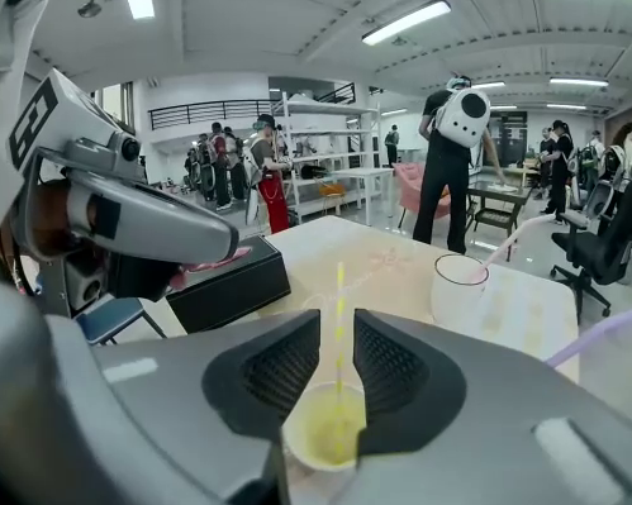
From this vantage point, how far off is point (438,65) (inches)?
It's roughly 90.1 inches from the lens.
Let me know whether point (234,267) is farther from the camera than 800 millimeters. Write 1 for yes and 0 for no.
0
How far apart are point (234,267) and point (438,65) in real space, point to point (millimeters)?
About 4985 millimeters.
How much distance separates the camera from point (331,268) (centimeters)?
The camera is 44.9 centimeters from point (331,268).
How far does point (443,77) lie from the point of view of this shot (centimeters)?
The depth is 282.6 centimeters.
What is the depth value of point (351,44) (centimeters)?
Roughly 203.8 centimeters from the viewpoint.
